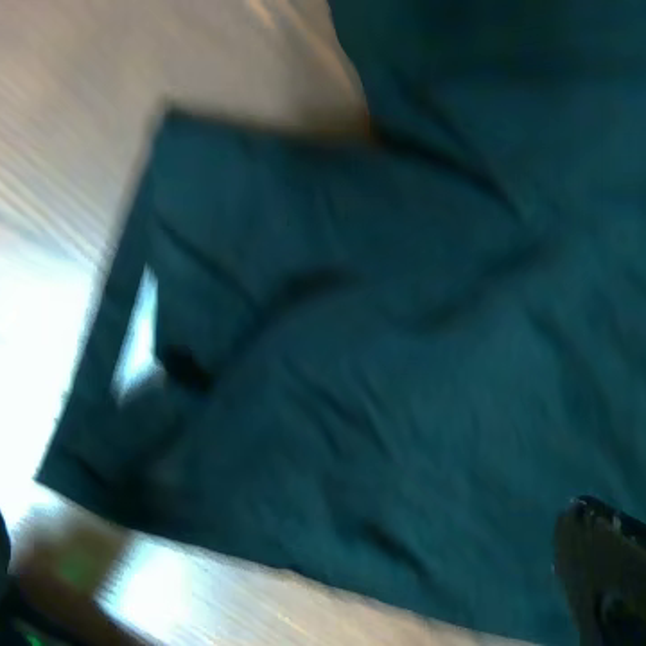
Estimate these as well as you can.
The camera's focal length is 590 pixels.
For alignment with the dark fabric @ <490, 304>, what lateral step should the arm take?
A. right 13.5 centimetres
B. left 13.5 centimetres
A
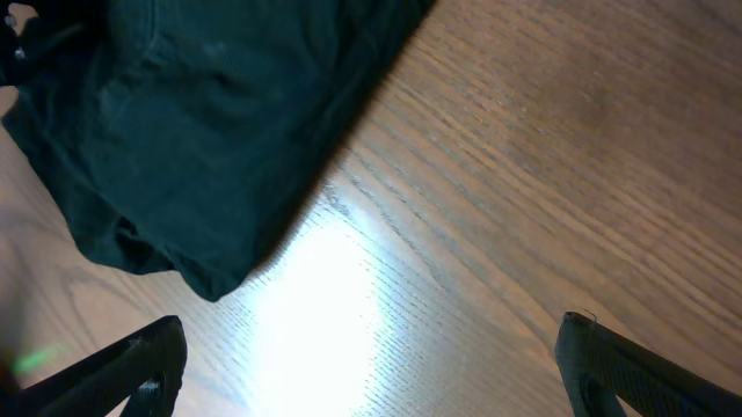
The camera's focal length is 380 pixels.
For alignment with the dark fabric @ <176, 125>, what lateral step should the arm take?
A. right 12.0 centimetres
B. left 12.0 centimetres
B
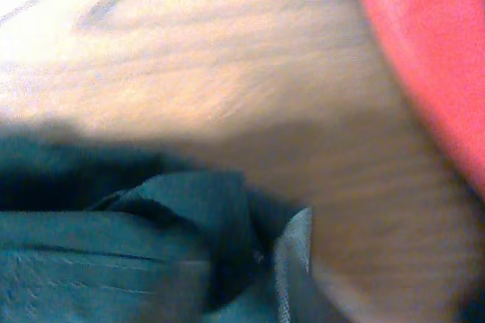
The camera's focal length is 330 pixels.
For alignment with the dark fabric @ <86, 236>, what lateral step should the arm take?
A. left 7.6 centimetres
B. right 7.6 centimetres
A
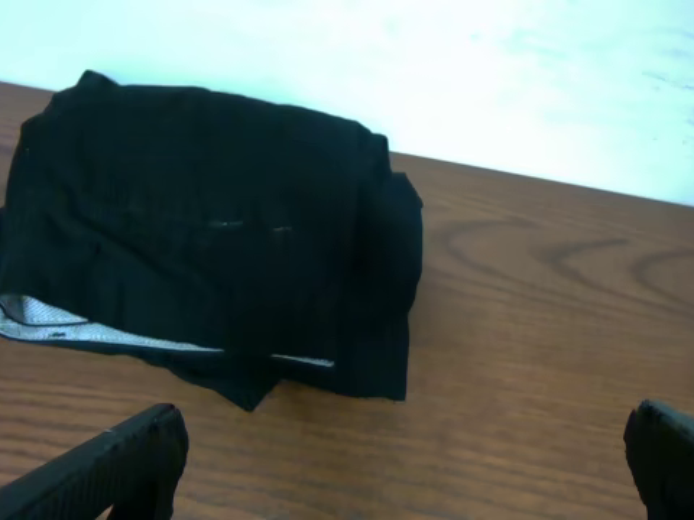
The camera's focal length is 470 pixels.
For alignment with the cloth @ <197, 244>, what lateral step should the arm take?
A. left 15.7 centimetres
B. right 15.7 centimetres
A
